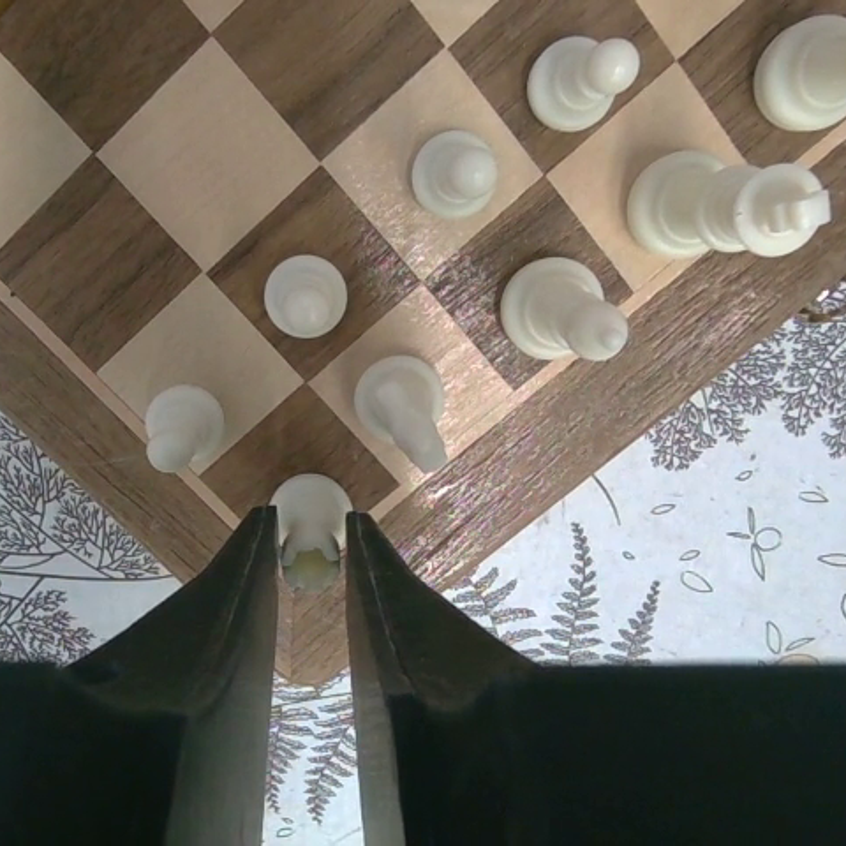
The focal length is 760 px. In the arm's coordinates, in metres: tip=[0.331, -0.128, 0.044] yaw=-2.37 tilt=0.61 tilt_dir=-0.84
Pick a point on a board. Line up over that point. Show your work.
Board: pixel (154, 145)
Going straight down, the gripper lands at: (315, 517)
Gap right in the image ≈ -0.030 m
Gap up in the image ≈ 0.071 m
Image right, in the arm's axes = (cos(yaw), sin(yaw)) = (cos(-2.37), sin(-2.37)) = (-0.717, -0.697)
Image up, in the arm's axes = (-sin(yaw), cos(yaw)) = (0.697, -0.717)
Move = gap right × image right + gap up × image up = -0.030 × (-0.717, -0.697) + 0.071 × (0.697, -0.717) = (0.071, -0.030) m
Target = tip + move = (0.331, -0.128) + (0.071, -0.030) = (0.402, -0.158) m
Distance to move = √(0.071² + (-0.030)²) = 0.077 m
Already lined up (within 0.02 m)? 0.077 ≥ 0.02, so no
